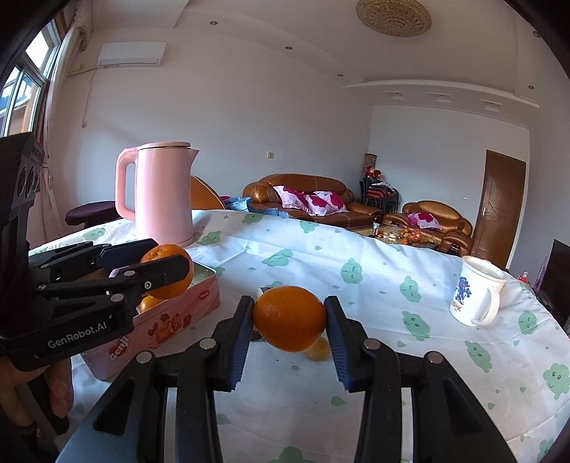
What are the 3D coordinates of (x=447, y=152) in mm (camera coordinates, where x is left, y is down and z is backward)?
(-2987, -1736, -2991)

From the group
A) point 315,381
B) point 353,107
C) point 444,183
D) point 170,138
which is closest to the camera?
point 315,381

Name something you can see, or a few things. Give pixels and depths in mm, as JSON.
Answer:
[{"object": "small orange fruit", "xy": [317, 349], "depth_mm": 201}, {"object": "box", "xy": [157, 329], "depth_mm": 186}]

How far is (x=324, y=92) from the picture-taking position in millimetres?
3089

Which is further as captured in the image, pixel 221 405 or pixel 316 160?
pixel 316 160

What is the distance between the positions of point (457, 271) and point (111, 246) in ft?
1.81

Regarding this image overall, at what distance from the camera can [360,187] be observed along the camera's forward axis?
164.69 inches

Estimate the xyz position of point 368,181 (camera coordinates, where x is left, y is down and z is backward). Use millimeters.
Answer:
(-1615, -1279, -4015)

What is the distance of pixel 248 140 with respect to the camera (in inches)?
103.71

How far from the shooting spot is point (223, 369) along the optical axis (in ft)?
0.22

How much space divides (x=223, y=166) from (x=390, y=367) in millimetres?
2810

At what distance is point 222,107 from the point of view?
7.328 feet

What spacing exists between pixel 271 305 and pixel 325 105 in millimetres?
4021

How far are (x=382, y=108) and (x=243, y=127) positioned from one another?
3293 millimetres

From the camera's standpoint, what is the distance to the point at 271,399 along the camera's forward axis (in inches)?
6.13

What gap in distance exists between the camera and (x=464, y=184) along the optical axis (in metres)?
2.88

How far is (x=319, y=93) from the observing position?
3.05 meters

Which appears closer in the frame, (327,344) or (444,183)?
(327,344)
